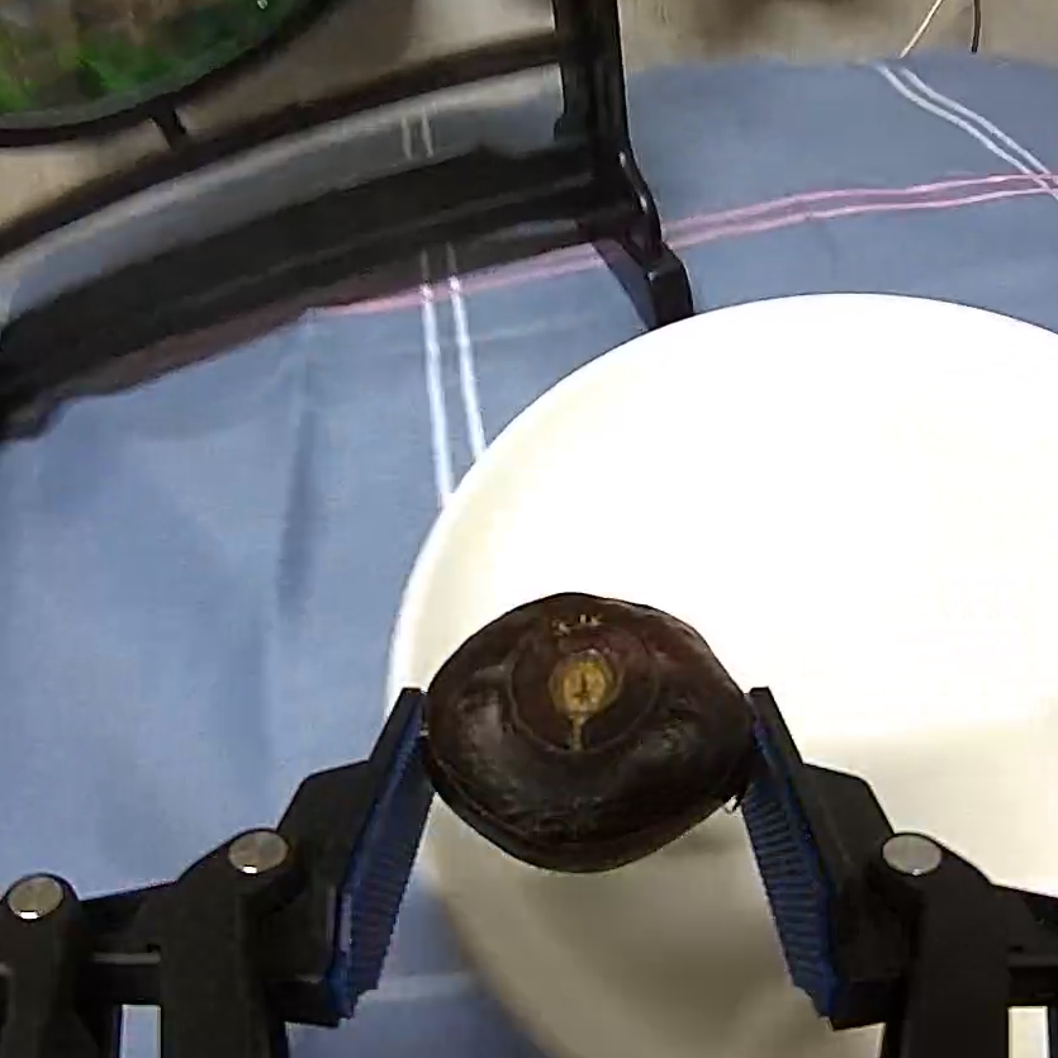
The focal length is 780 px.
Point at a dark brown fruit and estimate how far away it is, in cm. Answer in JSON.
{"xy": [584, 729], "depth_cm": 10.3}
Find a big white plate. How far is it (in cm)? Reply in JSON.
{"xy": [930, 522], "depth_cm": 21.5}
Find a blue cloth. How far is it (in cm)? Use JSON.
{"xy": [170, 625], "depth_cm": 22.6}
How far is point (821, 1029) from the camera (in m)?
0.13
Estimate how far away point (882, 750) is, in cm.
17.5
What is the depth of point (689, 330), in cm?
24.3
